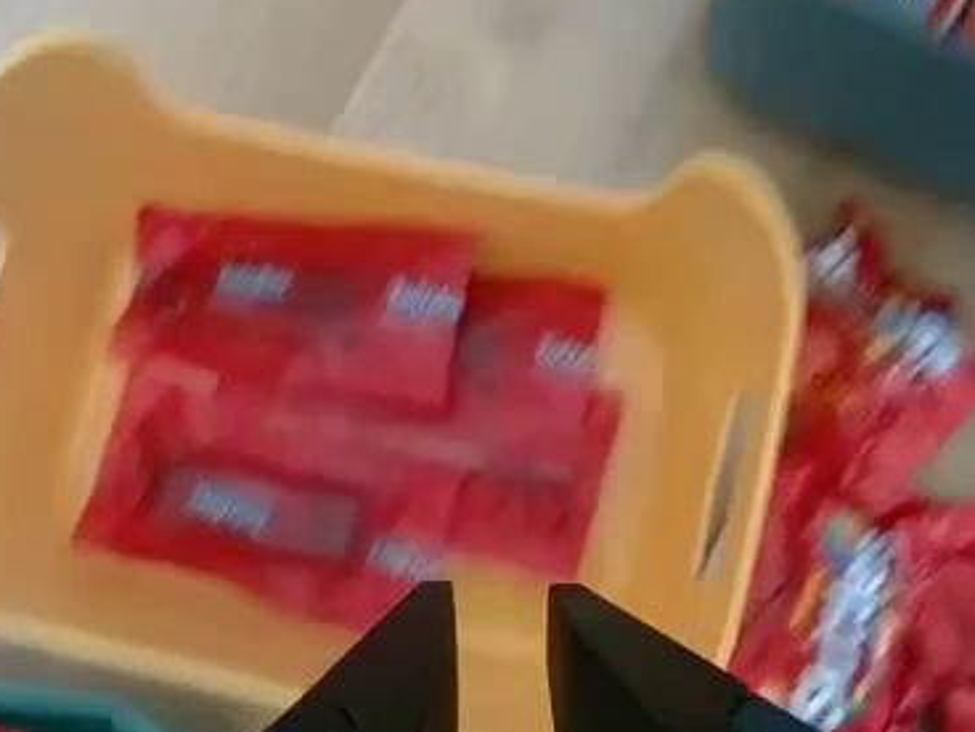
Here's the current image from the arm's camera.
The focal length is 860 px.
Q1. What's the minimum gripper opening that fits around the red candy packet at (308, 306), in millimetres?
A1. 52 millimetres

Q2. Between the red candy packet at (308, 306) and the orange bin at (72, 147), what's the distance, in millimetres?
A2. 76 millimetres

